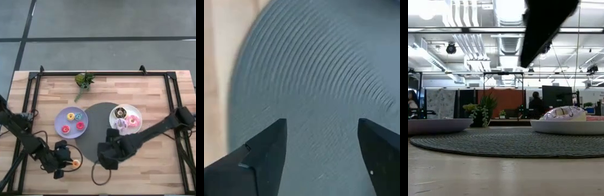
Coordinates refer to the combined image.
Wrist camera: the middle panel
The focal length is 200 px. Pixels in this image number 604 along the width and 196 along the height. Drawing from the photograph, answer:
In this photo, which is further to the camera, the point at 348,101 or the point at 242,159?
the point at 348,101

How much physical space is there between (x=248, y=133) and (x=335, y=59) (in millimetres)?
119

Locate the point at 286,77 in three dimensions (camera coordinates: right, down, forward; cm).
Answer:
(-1.6, -2.1, 20.3)

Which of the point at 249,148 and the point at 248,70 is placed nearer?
the point at 249,148

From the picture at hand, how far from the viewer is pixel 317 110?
0.677 feet

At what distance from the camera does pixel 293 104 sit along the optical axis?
0.666 ft

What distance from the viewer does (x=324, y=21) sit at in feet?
0.689

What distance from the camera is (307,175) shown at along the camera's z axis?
0.203 metres

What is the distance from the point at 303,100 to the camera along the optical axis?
0.671 ft

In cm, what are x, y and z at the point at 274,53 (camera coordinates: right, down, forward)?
(-2.9, -4.6, 20.2)

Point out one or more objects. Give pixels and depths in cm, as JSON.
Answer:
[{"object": "mat", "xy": [357, 67], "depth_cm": 21.3}]

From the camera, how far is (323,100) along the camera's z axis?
207 mm

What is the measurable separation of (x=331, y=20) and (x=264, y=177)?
188mm

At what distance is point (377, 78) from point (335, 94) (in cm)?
5.3

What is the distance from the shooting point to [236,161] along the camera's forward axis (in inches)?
2.44

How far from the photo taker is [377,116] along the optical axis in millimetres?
215

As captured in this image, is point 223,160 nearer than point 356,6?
Yes
